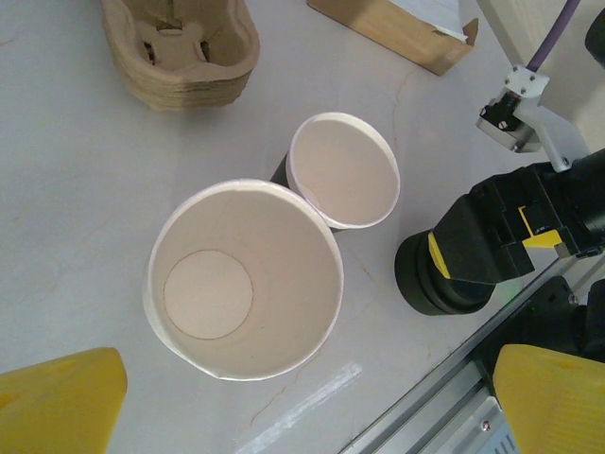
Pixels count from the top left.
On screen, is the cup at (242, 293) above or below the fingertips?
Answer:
above
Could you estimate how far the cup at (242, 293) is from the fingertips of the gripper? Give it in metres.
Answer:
0.228 m
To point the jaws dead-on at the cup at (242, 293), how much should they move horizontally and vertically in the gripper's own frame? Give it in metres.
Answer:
0.054 m to the left, 0.115 m down
